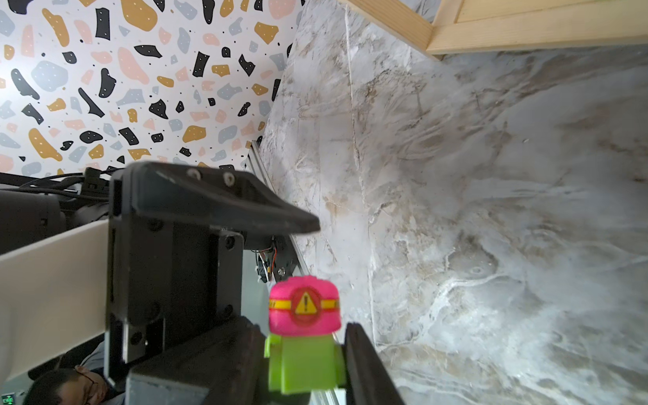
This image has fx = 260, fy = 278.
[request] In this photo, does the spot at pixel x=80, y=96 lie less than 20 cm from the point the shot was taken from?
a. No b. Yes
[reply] a
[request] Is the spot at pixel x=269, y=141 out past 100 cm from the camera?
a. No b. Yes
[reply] a
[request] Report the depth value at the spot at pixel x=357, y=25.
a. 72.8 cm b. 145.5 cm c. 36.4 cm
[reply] c
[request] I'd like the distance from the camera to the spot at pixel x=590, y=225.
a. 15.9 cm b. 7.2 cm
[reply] a
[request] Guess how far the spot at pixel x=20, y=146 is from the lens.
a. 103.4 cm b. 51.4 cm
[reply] b
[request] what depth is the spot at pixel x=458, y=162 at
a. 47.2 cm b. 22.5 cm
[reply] b
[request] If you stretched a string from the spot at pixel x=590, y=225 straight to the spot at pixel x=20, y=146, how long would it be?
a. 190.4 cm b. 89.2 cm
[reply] b
